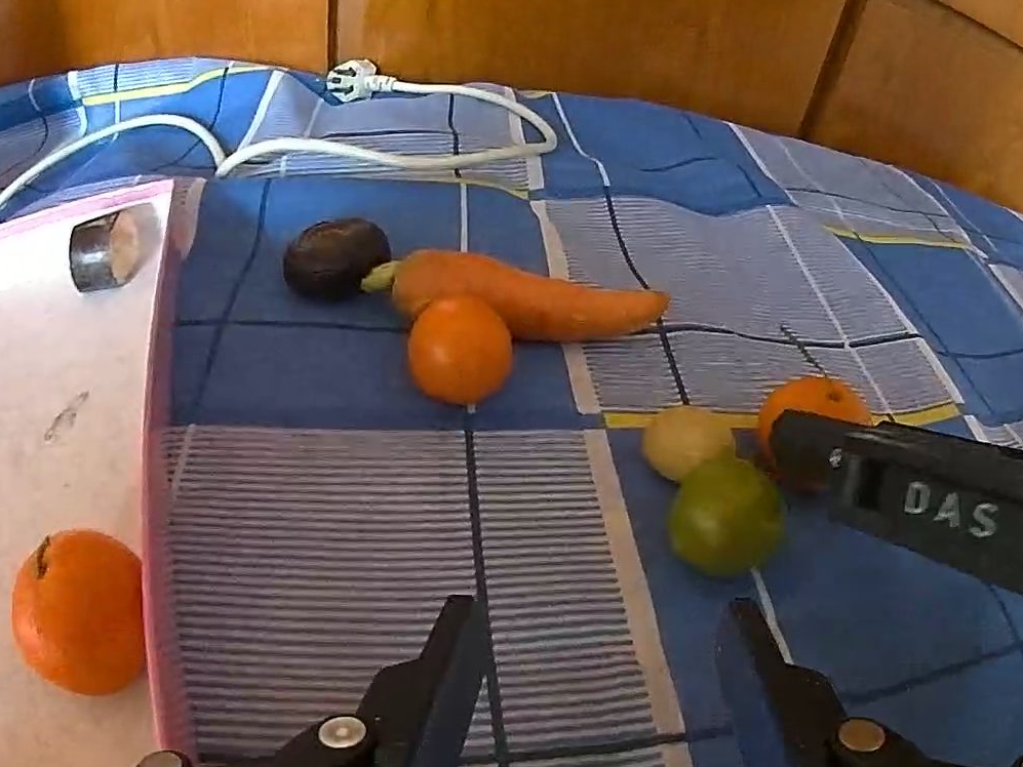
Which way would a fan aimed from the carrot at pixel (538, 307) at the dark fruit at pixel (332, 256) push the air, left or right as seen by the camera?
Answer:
left
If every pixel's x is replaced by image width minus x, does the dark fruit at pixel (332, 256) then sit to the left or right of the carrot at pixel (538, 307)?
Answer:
right
